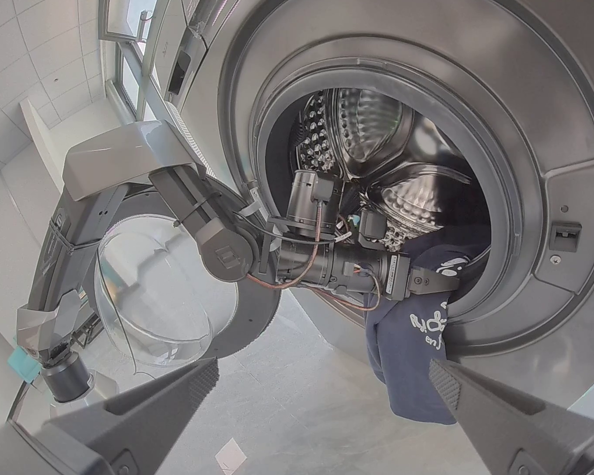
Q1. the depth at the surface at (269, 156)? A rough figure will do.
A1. 29 cm.

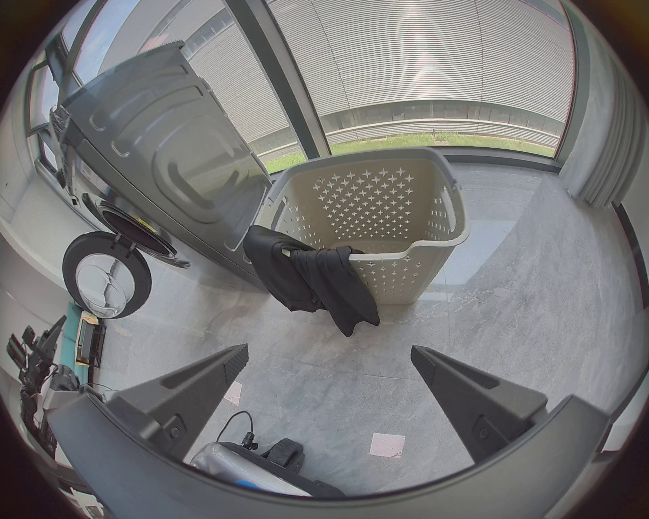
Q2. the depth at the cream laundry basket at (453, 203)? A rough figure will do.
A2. 25 cm.

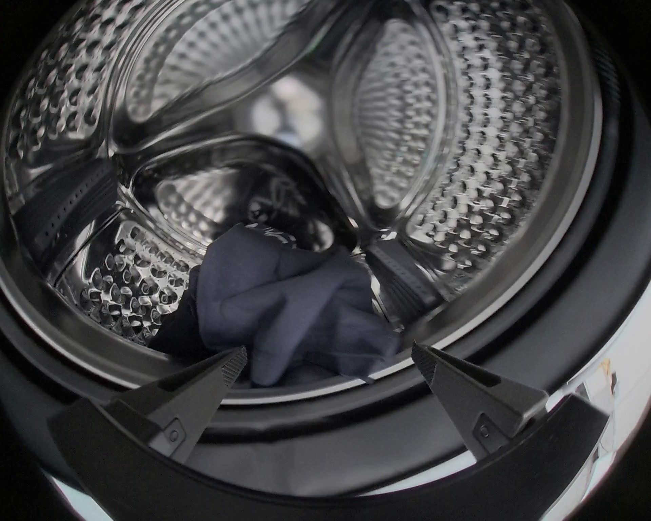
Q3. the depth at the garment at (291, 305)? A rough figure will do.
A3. 11 cm.

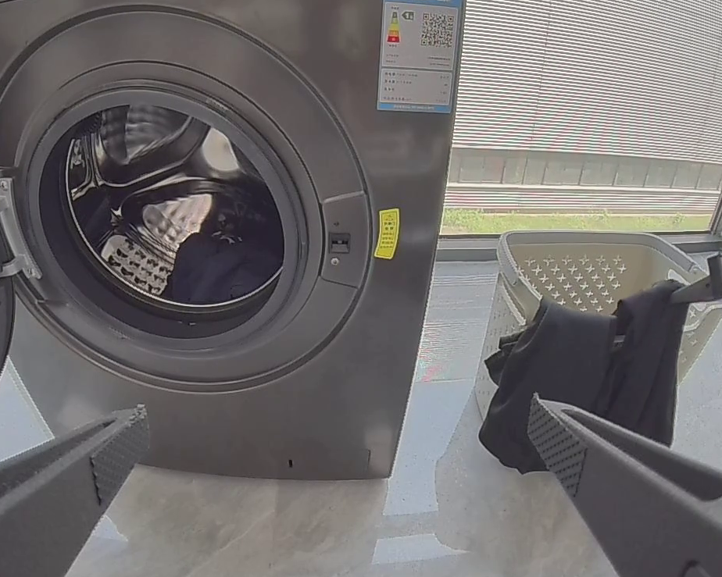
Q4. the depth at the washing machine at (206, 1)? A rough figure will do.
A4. 26 cm.

